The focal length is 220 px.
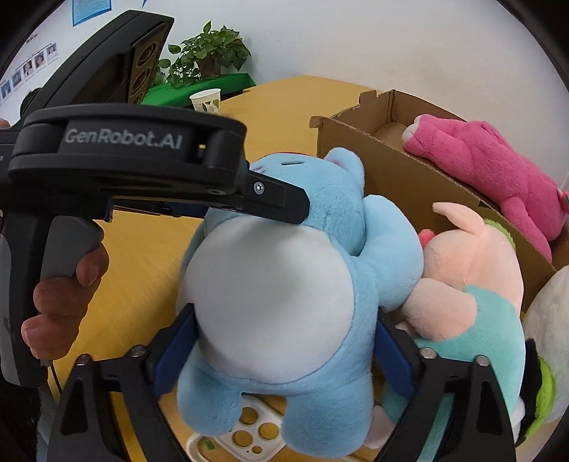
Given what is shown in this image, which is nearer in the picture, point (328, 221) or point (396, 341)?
point (396, 341)

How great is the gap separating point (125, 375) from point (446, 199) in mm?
238

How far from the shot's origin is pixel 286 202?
3.75 inches

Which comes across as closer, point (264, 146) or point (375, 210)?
point (375, 210)

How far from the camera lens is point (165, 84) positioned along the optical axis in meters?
0.962

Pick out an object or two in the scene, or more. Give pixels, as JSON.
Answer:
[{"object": "peach pig plush", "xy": [473, 270]}]

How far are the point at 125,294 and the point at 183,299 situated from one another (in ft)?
0.453

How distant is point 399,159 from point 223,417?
0.225 m

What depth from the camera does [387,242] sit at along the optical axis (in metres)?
0.114

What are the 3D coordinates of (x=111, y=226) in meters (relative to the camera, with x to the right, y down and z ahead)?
(-0.247, -0.027, 0.247)

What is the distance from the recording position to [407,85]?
1.782ft

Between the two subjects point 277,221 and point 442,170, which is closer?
point 277,221

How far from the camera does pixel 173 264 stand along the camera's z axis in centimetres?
20.3

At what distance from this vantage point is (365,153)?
0.587ft

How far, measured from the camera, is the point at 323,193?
0.115m

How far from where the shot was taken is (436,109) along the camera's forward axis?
297mm

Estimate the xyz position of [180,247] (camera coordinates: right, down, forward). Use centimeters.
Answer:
(-10.8, 0.2, 21.5)
